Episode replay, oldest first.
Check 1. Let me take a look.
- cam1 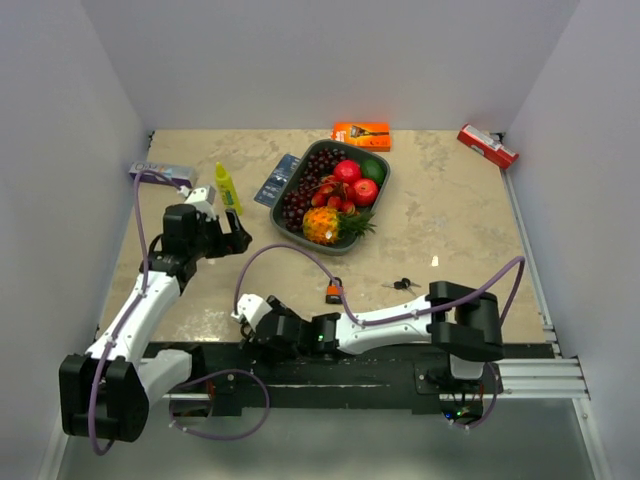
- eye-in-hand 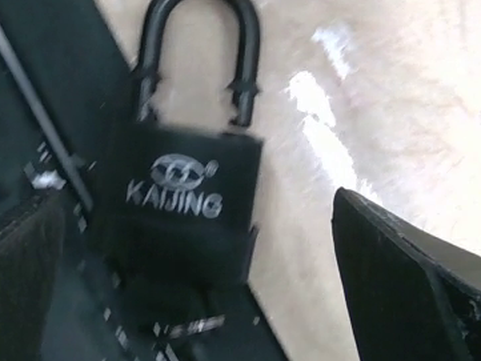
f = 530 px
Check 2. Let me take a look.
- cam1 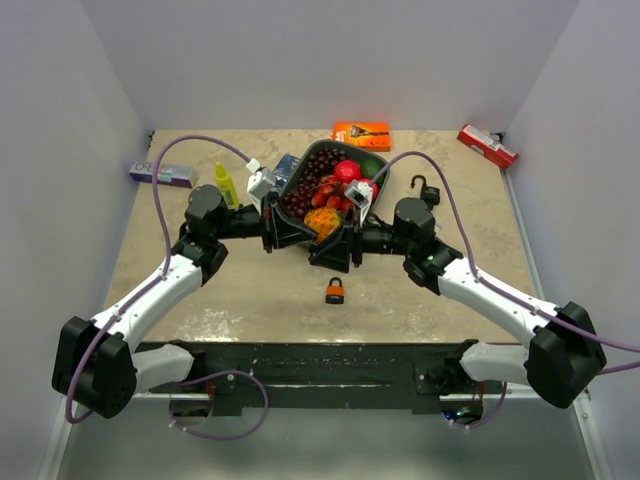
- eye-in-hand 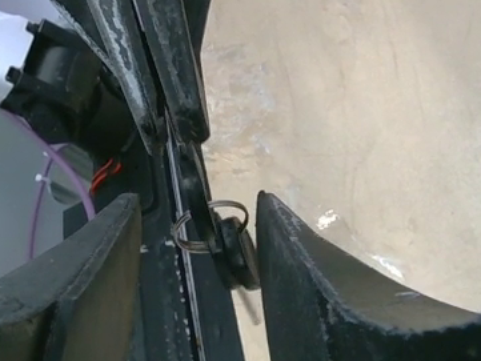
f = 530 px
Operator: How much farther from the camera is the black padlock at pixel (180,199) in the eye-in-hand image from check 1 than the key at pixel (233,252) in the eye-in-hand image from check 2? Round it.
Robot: 3 centimeters
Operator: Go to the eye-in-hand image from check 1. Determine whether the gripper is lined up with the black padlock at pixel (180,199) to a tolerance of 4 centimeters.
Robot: Yes
